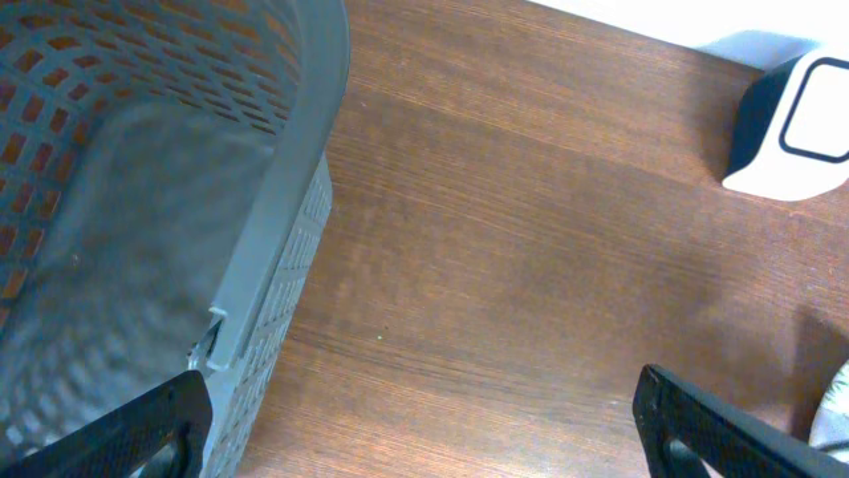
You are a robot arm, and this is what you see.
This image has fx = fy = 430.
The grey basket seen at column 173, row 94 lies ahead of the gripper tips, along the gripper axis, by 34 cm.
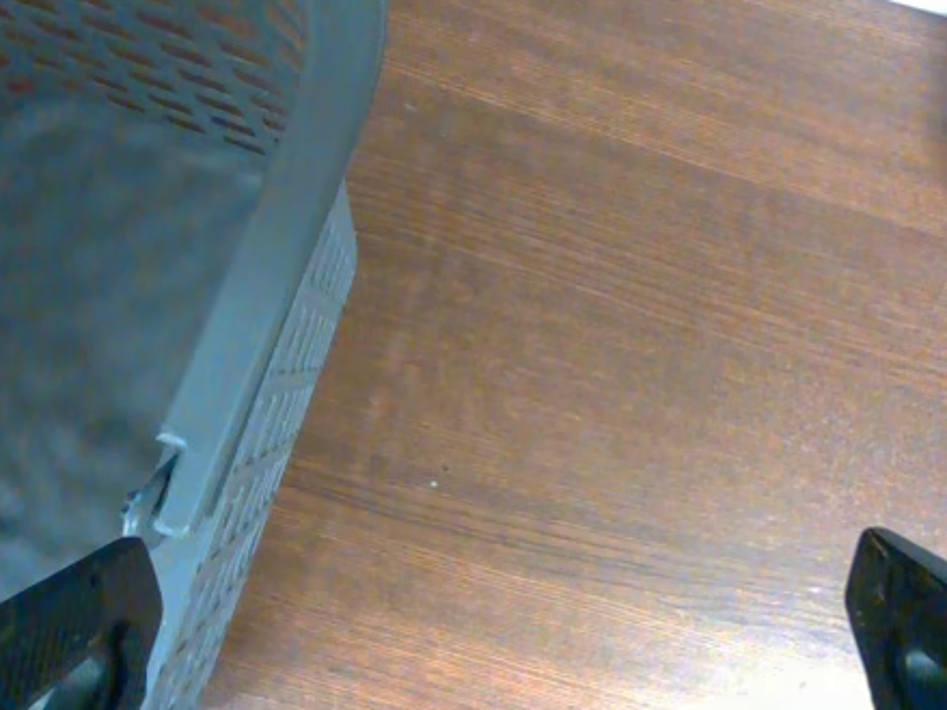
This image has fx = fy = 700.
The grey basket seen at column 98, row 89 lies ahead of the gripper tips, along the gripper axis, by 34 cm.
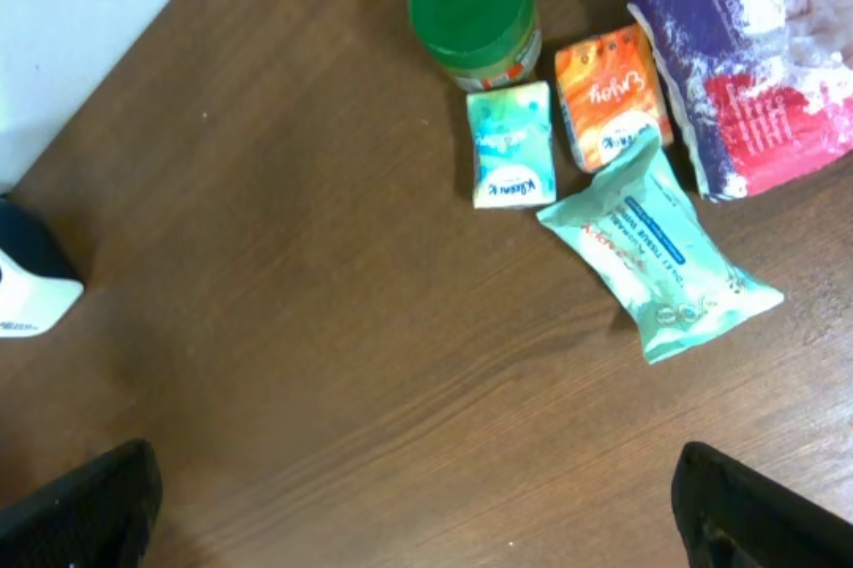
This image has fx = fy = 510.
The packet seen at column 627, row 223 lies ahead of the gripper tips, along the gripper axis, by 21 cm.
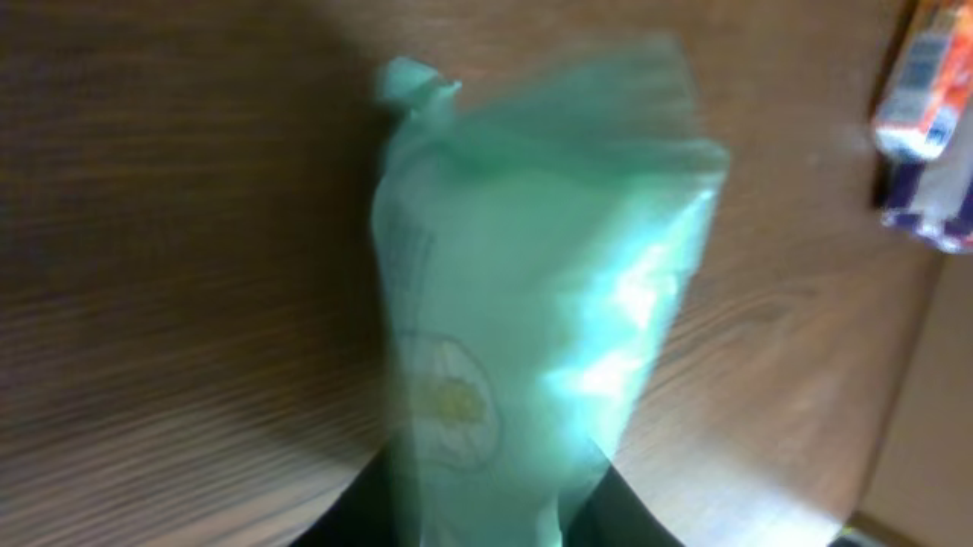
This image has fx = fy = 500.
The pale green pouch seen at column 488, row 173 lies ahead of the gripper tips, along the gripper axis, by 2 cm.
